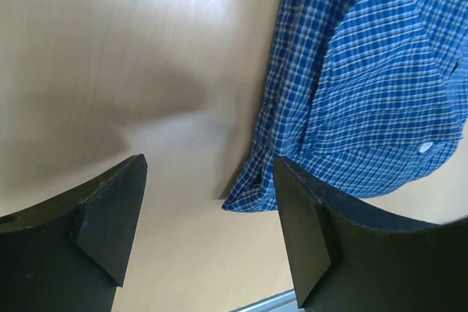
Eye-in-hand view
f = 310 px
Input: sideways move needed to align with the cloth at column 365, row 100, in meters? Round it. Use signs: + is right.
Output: +0.09
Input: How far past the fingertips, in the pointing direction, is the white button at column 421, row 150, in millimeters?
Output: 51
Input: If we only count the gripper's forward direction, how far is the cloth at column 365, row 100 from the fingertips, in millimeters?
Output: 47
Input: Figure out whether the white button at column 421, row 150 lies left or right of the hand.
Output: right
